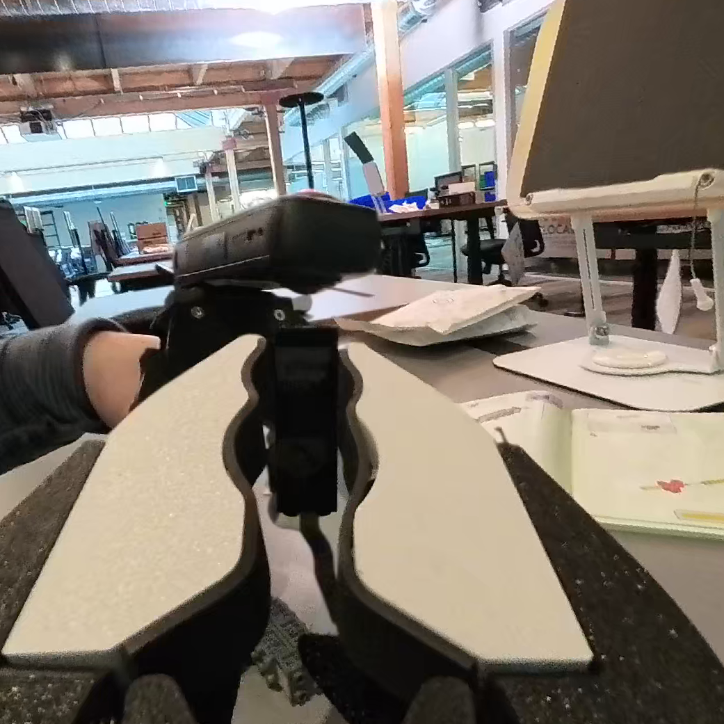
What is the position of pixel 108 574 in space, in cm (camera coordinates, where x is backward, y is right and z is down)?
(-6.7, -3.3, 2.7)

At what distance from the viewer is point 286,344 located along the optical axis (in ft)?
0.460

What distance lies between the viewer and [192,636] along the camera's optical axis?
0.207ft

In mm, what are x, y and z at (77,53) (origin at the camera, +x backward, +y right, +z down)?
(-4767, -2513, -2668)

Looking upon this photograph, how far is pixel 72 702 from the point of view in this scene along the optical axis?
0.175 ft

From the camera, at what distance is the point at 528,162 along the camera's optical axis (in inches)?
24.89

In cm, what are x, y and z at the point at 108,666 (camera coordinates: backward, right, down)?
(-5.7, -2.8, 3.4)

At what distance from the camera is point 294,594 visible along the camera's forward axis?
0.877 ft

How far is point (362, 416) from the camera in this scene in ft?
0.328

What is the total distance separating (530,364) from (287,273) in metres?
0.453

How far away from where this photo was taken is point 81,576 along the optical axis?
2.61 inches

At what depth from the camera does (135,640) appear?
2.35 inches

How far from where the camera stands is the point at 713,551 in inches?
11.06
